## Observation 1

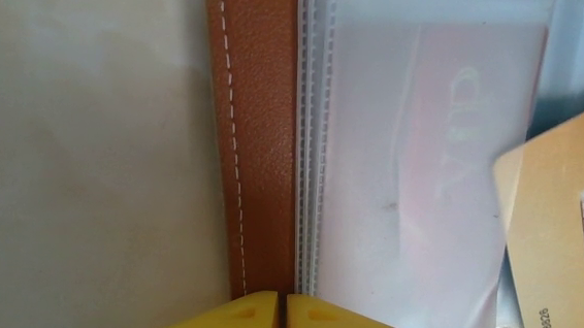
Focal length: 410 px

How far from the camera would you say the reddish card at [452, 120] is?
around 8.7cm
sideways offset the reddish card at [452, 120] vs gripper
right 3.6cm
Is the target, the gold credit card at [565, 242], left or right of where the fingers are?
right
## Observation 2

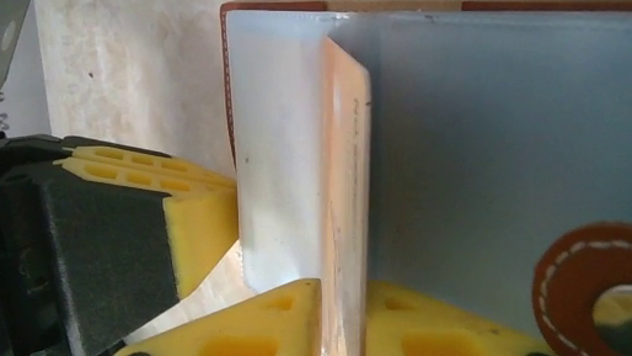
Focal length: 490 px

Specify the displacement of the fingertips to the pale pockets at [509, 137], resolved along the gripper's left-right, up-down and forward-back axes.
right 2.9cm, then up 3.4cm, then forward 0.4cm
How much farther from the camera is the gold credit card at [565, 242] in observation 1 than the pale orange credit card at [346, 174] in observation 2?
3.3cm
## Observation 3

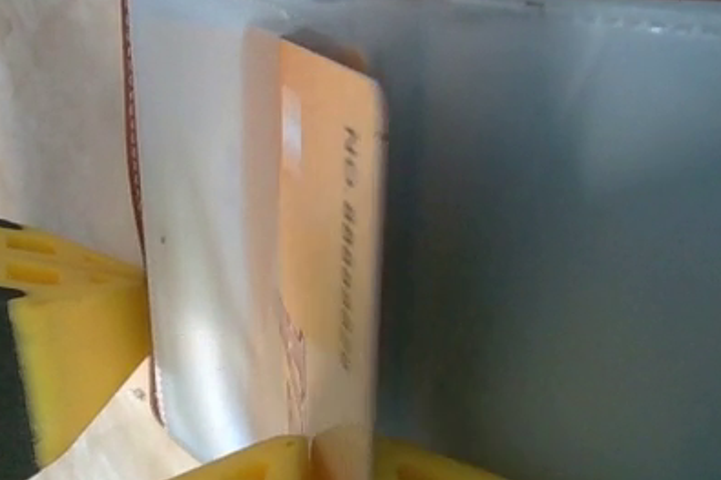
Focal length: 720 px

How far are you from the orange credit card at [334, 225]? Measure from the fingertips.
around 3.4cm
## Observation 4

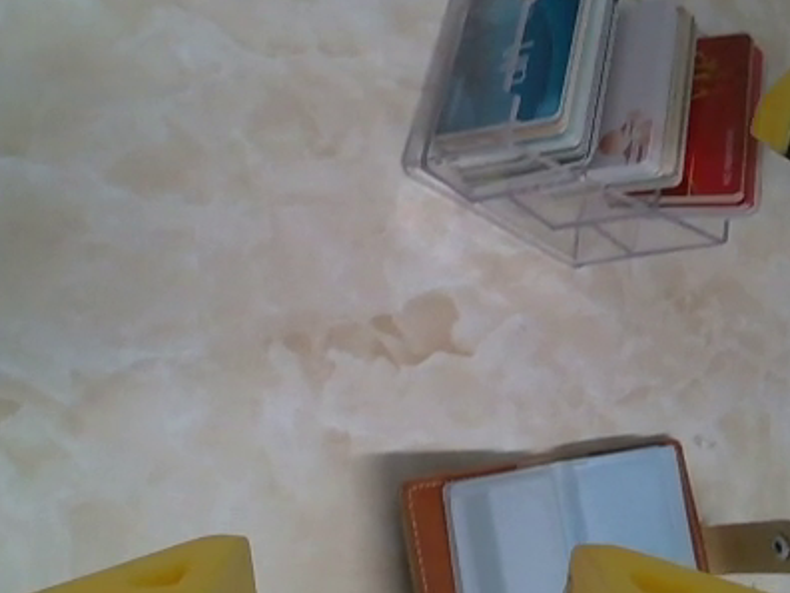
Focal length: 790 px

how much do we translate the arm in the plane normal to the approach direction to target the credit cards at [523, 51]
right 4.4cm, then up 2.1cm
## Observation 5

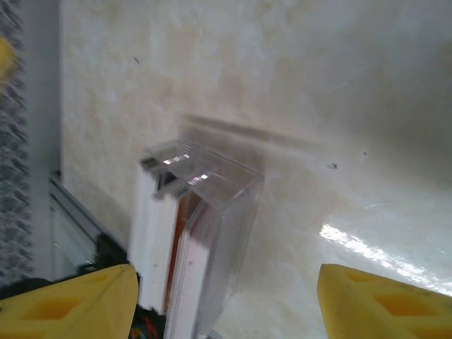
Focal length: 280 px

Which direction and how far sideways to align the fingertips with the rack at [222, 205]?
left 0.2cm
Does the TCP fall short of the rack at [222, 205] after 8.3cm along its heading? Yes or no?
no
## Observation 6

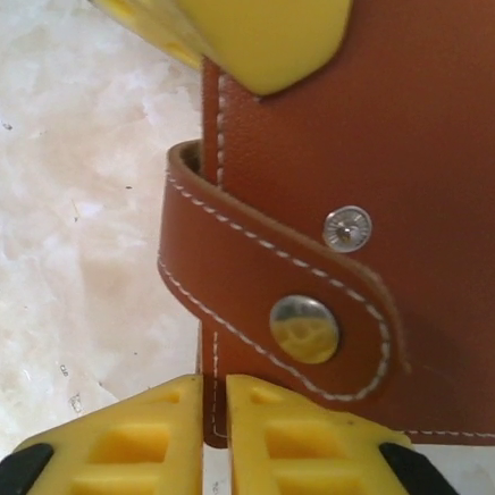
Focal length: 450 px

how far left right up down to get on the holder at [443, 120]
right 3.6cm, then up 5.7cm
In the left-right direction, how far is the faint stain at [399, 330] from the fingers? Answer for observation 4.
left 0.4cm
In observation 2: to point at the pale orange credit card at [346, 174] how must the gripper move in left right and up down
right 0.1cm, then up 3.1cm
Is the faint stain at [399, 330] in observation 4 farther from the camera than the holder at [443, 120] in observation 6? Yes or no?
yes
